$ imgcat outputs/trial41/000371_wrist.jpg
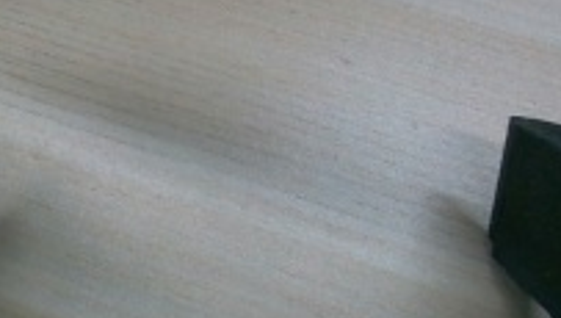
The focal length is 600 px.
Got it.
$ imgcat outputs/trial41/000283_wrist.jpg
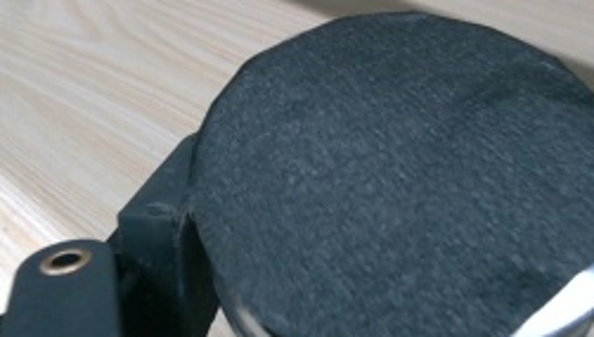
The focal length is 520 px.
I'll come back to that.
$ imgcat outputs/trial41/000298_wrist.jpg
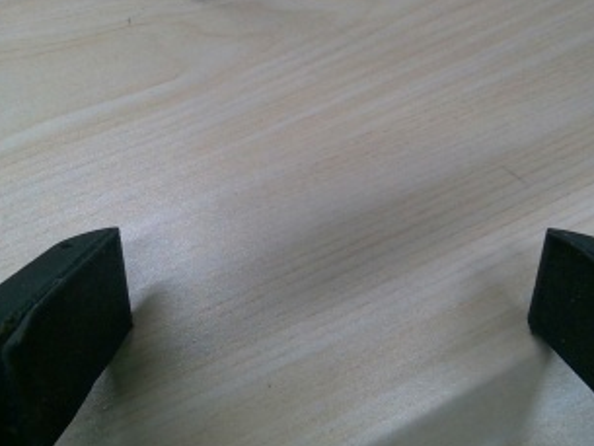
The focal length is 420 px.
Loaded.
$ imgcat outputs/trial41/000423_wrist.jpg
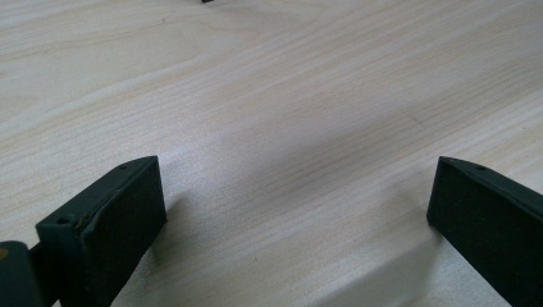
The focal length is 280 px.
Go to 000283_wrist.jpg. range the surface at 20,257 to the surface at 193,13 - 17.9 centimetres.
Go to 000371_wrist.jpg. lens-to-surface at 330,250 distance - 10.4 centimetres.
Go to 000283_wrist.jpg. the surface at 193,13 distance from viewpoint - 33.2 centimetres.
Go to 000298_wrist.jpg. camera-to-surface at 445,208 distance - 11.3 centimetres.
